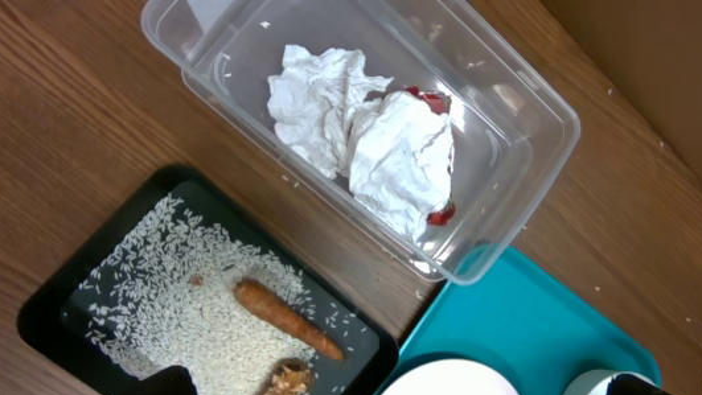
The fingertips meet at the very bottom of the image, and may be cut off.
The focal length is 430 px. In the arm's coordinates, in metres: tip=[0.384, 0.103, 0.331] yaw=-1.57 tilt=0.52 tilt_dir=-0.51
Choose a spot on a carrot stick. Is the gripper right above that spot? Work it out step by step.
Carrot stick: at (258, 299)
Spot straight below the gripper: (307, 271)
Offset right in the image ≈ -0.044 m
Offset up in the image ≈ -0.023 m
Image right, in the arm's axes = (cos(yaw), sin(yaw)) = (cos(-1.57), sin(-1.57)) = (0.001, -1.000)
Image up, in the arm's axes = (-sin(yaw), cos(yaw)) = (1.000, 0.001)
Move = offset right · image right + offset up · image up = -0.044 · (0.001, -1.000) + (-0.023) · (1.000, 0.001) = (-0.023, 0.044) m
New position = tip + move = (0.384, 0.103) + (-0.023, 0.044) = (0.361, 0.147) m
Distance to move = √((-0.023)² + 0.044²) = 0.050 m
Lined up (within 0.02 m)? 0.050 ≥ 0.02, so no
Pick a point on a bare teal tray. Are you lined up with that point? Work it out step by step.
Bare teal tray: at (513, 323)
Spot straight below the gripper: (307, 271)
Offset right in the image ≈ 0.223 m
Offset up in the image ≈ -0.059 m
Image right, in the arm's axes = (cos(yaw), sin(yaw)) = (cos(-1.57), sin(-1.57)) = (0.001, -1.000)
Image up, in the arm's axes = (-sin(yaw), cos(yaw)) = (1.000, 0.001)
Move = offset right · image right + offset up · image up = 0.223 · (0.001, -1.000) + (-0.059) · (1.000, 0.001) = (-0.059, -0.223) m
New position = tip + move = (0.384, 0.103) + (-0.059, -0.223) = (0.325, -0.120) m
Distance to move = √((-0.059)² + (-0.223)²) = 0.231 m
Lined up (within 0.02 m)? 0.231 ≥ 0.02, so no
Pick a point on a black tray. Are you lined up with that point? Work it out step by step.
Black tray: at (54, 317)
Spot straight below the gripper: (307, 271)
Offset right in the image ≈ -0.211 m
Offset up in the image ≈ -0.039 m
Image right, in the arm's axes = (cos(yaw), sin(yaw)) = (cos(-1.57), sin(-1.57)) = (0.001, -1.000)
Image up, in the arm's axes = (-sin(yaw), cos(yaw)) = (1.000, 0.001)
Move = offset right · image right + offset up · image up = -0.211 · (0.001, -1.000) + (-0.039) · (1.000, 0.001) = (-0.039, 0.211) m
New position = tip + move = (0.384, 0.103) + (-0.039, 0.211) = (0.345, 0.314) m
Distance to move = √((-0.039)² + 0.211²) = 0.215 m
Lined up (within 0.02 m)? 0.215 ≥ 0.02, so no
